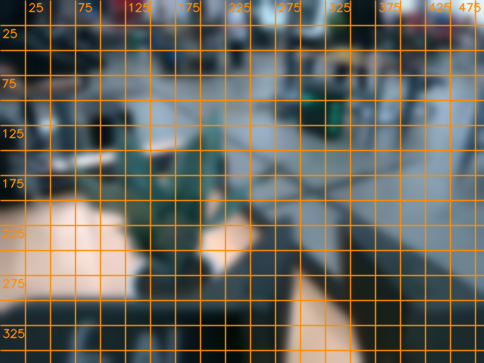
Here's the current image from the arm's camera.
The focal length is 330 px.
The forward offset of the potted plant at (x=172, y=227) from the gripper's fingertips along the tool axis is 5.3 inches.
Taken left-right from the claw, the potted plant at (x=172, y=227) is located 3.7 inches left.
